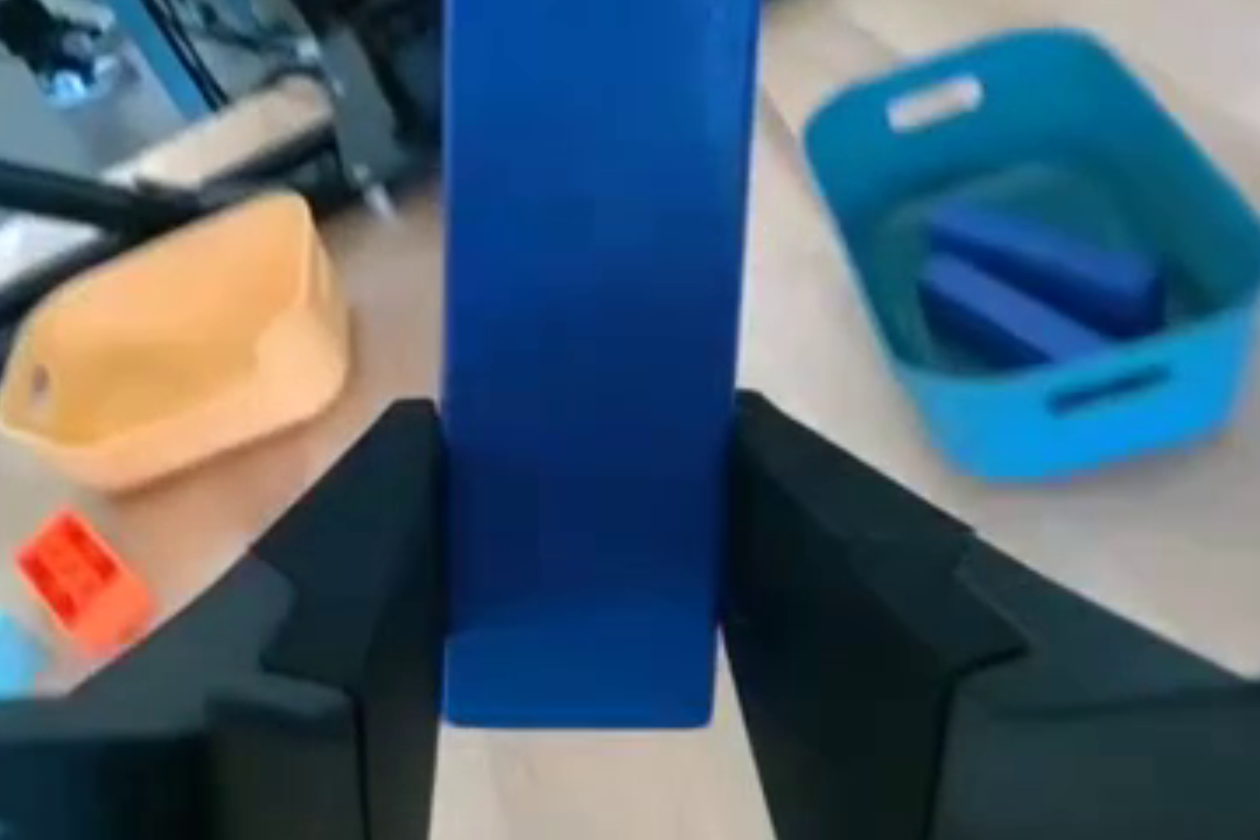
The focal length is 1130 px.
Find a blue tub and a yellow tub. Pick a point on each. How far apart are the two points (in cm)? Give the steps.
Blue tub: at (1016, 127), depth ≈ 41.3 cm
Yellow tub: at (183, 351), depth ≈ 54.9 cm
Difference across the image ≈ 35.3 cm
Depth difference = 54.9 − 41.3 = 13.6 cm
Straight-line distance = √(difference across the image² + depth difference²) = √(35.3² + 13.6²) = 37.8 cm
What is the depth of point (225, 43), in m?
2.136
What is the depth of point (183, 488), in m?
0.494
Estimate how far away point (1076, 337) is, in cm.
34.3
